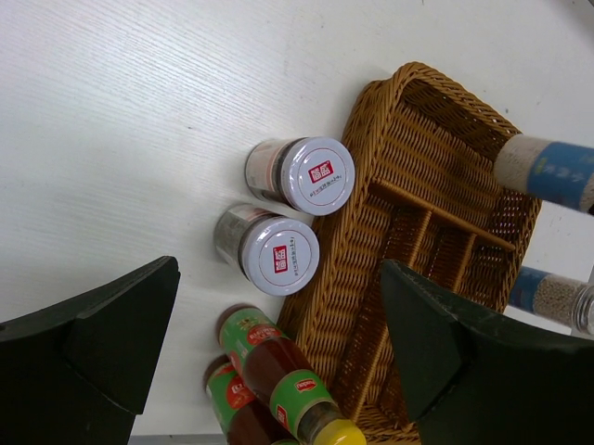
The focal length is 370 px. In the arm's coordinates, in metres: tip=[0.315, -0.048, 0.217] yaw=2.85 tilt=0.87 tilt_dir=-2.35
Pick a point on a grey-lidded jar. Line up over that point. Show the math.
Grey-lidded jar: at (306, 173)
Where the gripper would land: (175, 215)
Gap right in the picture ≈ 0.079 m
Gap up in the picture ≈ 0.037 m
Picture right, in the arm's axes = (cos(yaw), sin(yaw)) = (cos(2.85), sin(2.85)) = (-0.958, 0.287)
Picture up, in the arm's axes = (-sin(yaw), cos(yaw)) = (-0.287, -0.958)
Move = gap right × picture right + gap up × picture up = 0.079 × (-0.958, 0.287) + 0.037 × (-0.287, -0.958) = (-0.086, -0.013) m
Target = tip + move = (0.315, -0.048) + (-0.086, -0.013) = (0.229, -0.061) m
Distance to move = √((-0.086)² + (-0.013)²) = 0.087 m
Lined up already (within 0.02 m)? 0.087 ≥ 0.02, so no
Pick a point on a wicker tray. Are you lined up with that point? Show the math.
Wicker tray: at (428, 208)
Where the gripper would land: (175, 215)
Gap right in the picture ≈ 0.246 m
Gap up in the picture ≈ 0.000 m
Picture right, in the arm's axes = (cos(yaw), sin(yaw)) = (cos(2.85), sin(2.85)) = (-0.958, 0.287)
Picture up, in the arm's axes = (-sin(yaw), cos(yaw)) = (-0.287, -0.958)
Move = gap right × picture right + gap up × picture up = 0.246 × (-0.958, 0.287) + 0.000 × (-0.287, -0.958) = (-0.236, 0.071) m
Target = tip + move = (0.315, -0.048) + (-0.236, 0.071) = (0.079, 0.023) m
Distance to move = √((-0.236)² + 0.071²) = 0.246 m
Lined up (within 0.02 m)? 0.246 ≥ 0.02, so no
